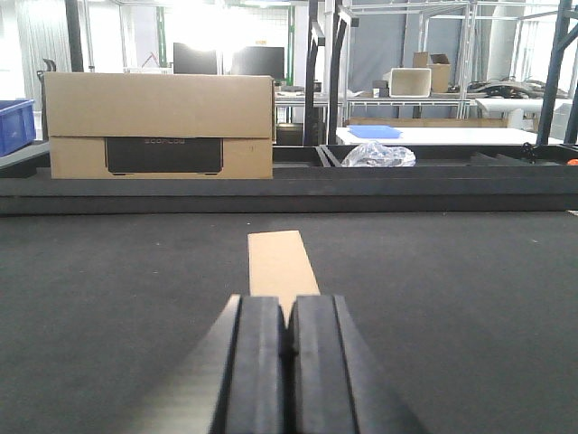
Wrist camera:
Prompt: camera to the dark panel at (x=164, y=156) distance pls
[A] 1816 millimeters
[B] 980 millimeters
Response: B

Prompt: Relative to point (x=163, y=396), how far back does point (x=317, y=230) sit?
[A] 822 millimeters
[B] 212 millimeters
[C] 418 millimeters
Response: A

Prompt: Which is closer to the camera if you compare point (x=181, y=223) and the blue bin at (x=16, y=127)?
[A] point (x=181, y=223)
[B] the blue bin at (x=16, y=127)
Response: A

